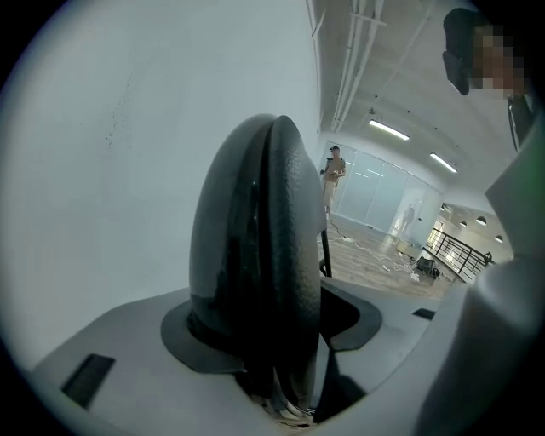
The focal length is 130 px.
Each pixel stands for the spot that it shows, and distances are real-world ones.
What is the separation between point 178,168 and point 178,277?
307 millimetres

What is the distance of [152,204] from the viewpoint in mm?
203

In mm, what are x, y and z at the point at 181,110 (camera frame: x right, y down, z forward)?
(-182, -216, 183)

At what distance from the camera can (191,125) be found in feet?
0.724

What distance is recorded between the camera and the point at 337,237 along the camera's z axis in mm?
2129

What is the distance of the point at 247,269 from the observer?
68 mm

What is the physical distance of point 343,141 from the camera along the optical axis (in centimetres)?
333.5

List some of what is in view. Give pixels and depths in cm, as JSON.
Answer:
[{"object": "backrest", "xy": [256, 255], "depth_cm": 6.9}]

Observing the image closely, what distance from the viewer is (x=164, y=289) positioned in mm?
267

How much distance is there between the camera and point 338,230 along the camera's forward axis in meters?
2.473

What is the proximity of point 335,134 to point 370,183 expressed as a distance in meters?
1.863

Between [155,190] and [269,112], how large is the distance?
22.79 inches

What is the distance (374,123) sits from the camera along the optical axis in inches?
88.13

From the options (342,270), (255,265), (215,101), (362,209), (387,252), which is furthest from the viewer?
(362,209)

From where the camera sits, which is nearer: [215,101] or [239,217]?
[239,217]

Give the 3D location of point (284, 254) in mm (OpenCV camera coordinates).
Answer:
(7, 19, 65)

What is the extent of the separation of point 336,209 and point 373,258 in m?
2.507
